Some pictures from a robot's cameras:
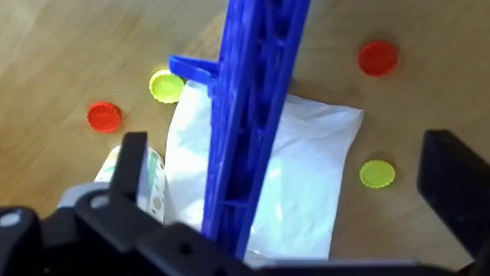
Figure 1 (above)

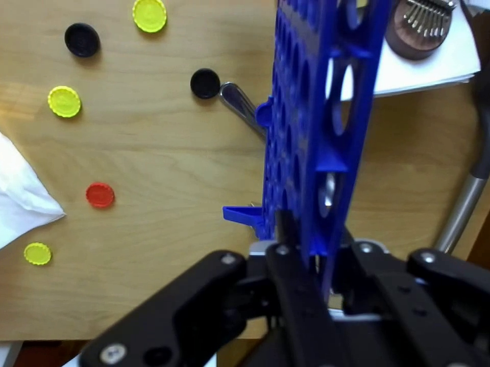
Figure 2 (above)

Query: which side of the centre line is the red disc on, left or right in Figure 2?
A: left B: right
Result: A: left
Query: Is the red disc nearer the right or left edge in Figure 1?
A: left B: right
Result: B: right
